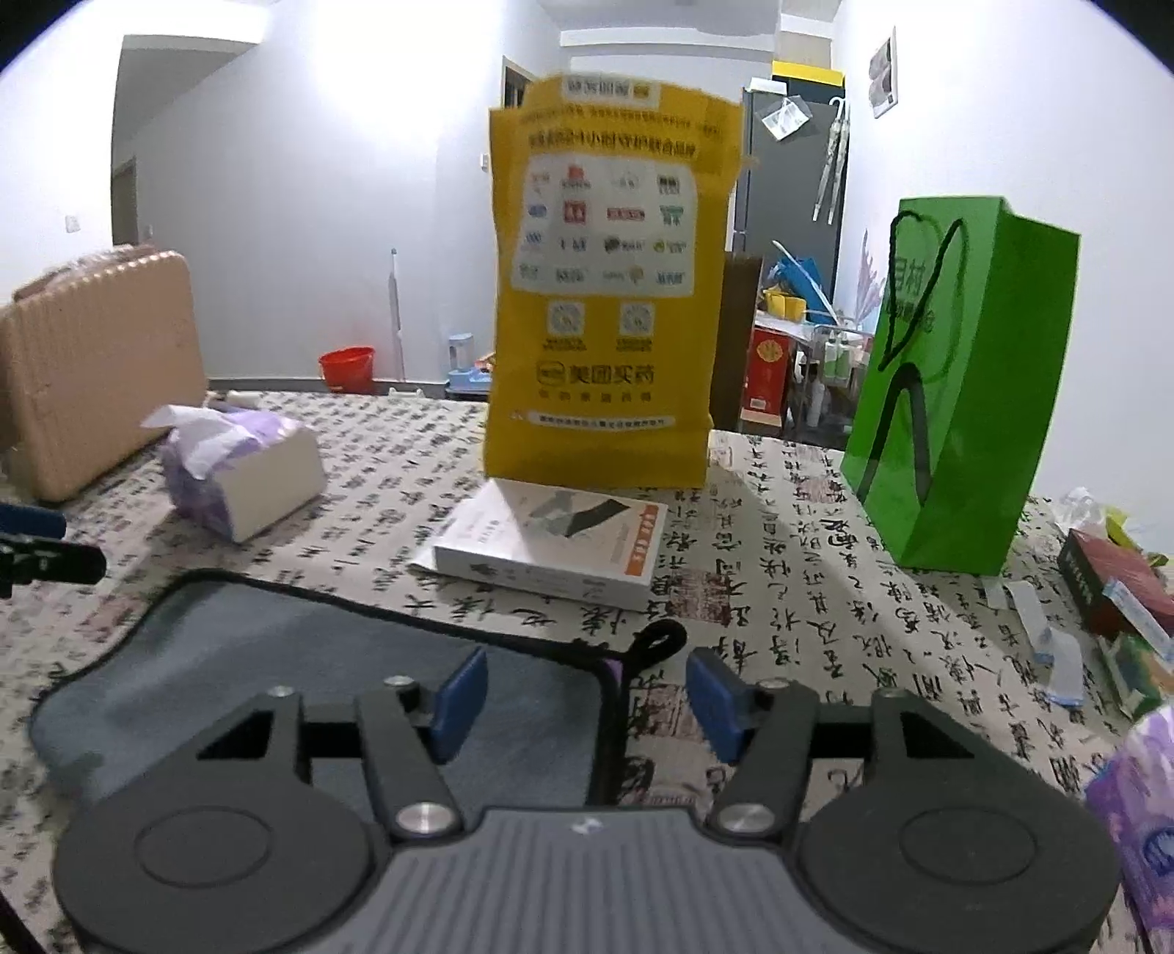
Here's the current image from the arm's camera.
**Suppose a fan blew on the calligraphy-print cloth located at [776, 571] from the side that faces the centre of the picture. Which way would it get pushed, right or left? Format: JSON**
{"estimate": "right"}

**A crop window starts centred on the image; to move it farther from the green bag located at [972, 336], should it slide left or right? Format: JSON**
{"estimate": "left"}

